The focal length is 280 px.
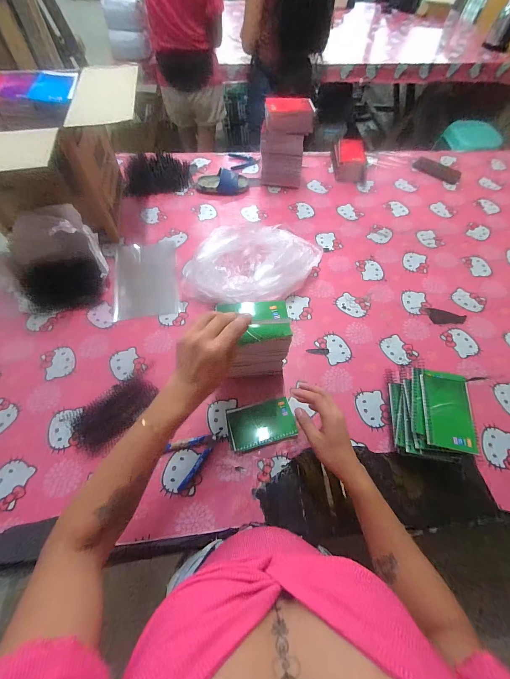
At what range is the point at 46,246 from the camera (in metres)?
0.70

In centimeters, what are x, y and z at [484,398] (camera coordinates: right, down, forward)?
(51.6, 13.2, 62.8)

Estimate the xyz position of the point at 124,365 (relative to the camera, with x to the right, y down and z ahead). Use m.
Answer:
(-0.303, 0.061, 0.648)

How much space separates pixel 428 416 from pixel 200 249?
24.30 inches

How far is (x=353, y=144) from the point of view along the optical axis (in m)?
1.01

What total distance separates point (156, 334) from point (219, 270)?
22.1cm

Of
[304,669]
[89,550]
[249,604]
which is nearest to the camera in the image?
[304,669]

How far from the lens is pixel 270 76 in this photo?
148.7 cm

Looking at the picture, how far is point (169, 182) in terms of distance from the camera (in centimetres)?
97.8

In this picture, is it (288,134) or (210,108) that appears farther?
(210,108)

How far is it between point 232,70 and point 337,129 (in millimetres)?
753

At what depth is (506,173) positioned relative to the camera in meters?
1.12

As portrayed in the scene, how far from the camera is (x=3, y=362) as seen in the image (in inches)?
25.70

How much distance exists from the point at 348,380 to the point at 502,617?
1476 millimetres

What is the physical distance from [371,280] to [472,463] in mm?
490

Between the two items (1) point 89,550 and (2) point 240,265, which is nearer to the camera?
(1) point 89,550

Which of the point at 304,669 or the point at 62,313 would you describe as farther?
the point at 62,313

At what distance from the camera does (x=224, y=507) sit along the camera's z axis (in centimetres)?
51.1

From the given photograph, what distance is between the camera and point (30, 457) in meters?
0.55

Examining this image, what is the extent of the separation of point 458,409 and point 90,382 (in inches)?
29.32

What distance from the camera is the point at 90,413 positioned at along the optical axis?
0.59 m

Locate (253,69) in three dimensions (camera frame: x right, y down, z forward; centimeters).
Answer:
(-1.0, -146.7, 151.8)

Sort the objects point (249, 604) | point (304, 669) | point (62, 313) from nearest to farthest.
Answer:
point (304, 669) < point (249, 604) < point (62, 313)
